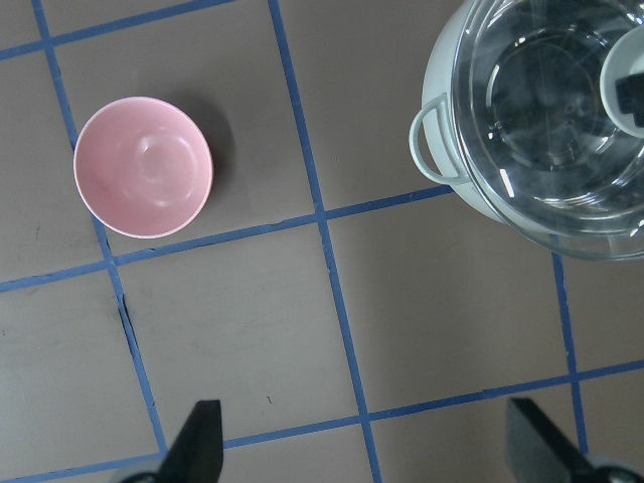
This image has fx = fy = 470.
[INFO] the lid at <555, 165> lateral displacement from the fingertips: right: 21.1 centimeters
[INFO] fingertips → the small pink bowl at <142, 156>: 41.5 centimeters
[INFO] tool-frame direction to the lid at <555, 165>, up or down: up
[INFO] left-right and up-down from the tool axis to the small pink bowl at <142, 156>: left: 20.4 centimeters; up: 11.3 centimeters
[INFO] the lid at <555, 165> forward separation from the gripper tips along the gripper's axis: 29.9 centimeters
